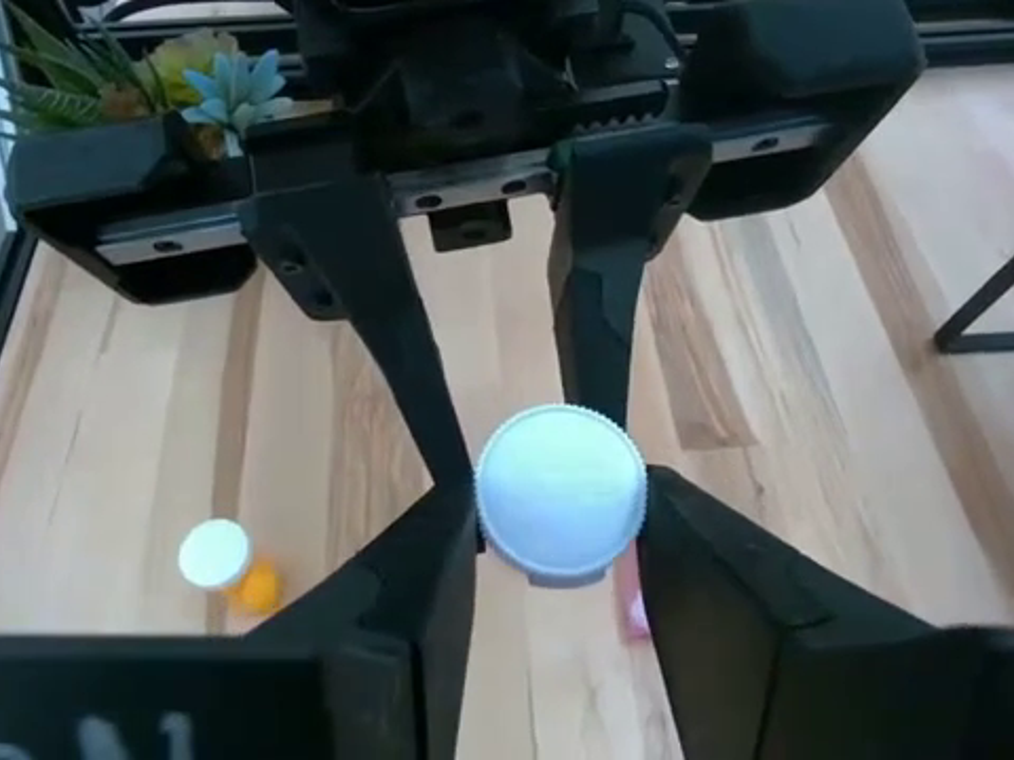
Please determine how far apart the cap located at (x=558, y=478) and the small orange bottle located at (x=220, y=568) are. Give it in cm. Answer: Best guess: 20.0 cm.
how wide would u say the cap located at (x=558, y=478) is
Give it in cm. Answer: 2.5 cm
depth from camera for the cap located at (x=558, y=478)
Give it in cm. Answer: Around 10.2 cm.
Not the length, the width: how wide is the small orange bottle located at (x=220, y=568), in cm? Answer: Roughly 2.2 cm.
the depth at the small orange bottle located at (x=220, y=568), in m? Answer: I'd estimate 0.258 m.
